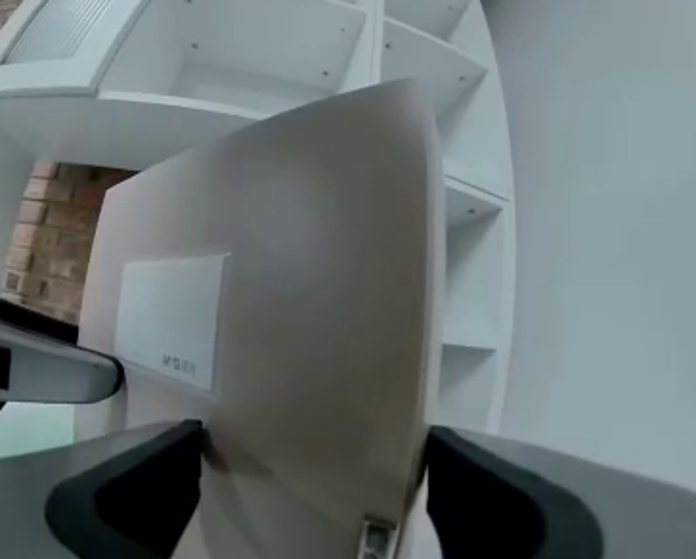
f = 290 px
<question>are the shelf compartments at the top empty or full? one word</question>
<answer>empty</answer>
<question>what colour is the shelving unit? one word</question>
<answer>white</answer>
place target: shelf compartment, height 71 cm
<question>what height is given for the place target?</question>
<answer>71 cm</answer>
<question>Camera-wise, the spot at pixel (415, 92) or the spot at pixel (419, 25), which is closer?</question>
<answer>the spot at pixel (415, 92)</answer>
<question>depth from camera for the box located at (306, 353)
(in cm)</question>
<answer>Somewhere near 8.1 cm.</answer>
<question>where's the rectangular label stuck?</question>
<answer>It's on the flat face of the folder-like item between the gripper fingers.</answer>
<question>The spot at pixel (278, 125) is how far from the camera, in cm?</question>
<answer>It's about 9.7 cm away.</answer>
